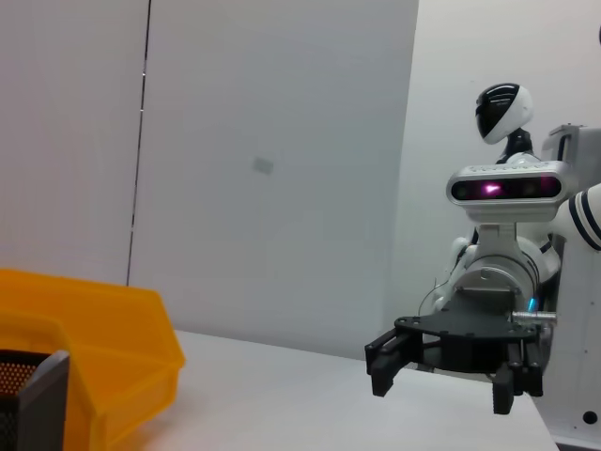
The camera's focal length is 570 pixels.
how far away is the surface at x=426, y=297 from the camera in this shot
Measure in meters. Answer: 2.236
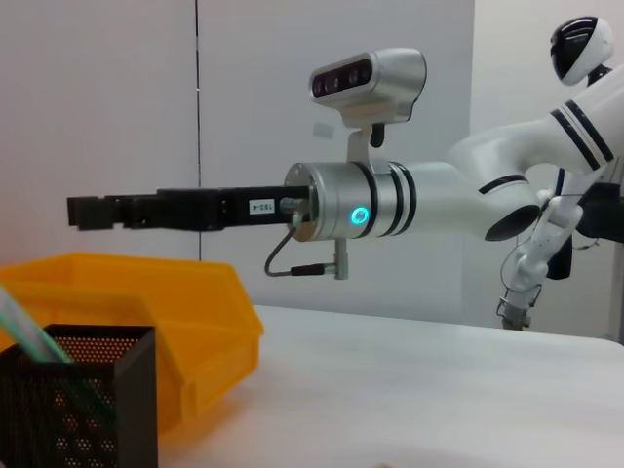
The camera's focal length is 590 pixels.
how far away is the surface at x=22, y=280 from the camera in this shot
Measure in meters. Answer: 0.548
